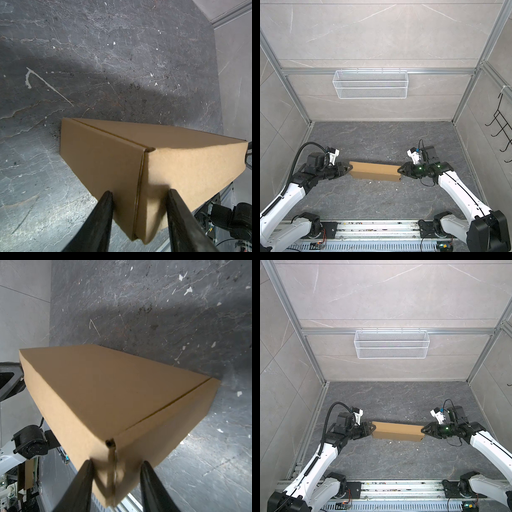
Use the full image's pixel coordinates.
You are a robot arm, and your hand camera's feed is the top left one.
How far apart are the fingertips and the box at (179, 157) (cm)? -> 3.8 cm.
